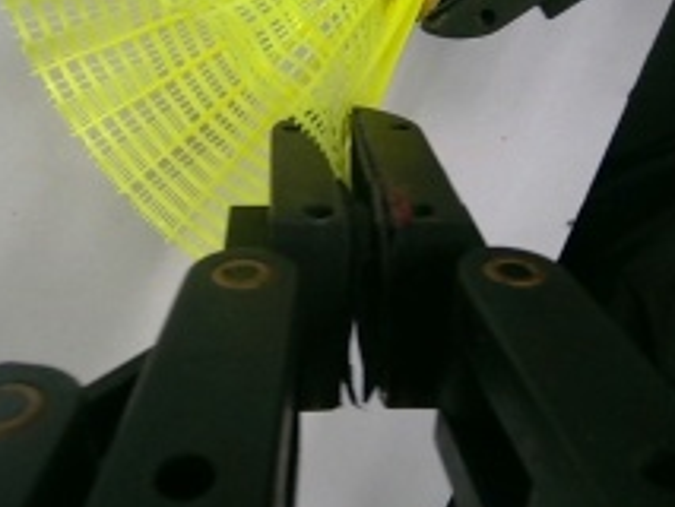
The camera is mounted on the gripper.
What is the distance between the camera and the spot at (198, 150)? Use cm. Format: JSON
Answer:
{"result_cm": 11.3}
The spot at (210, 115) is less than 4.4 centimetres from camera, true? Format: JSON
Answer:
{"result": false}
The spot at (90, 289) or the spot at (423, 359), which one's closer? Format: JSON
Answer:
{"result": "spot at (423, 359)"}
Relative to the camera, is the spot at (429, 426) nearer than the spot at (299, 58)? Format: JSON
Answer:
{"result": false}
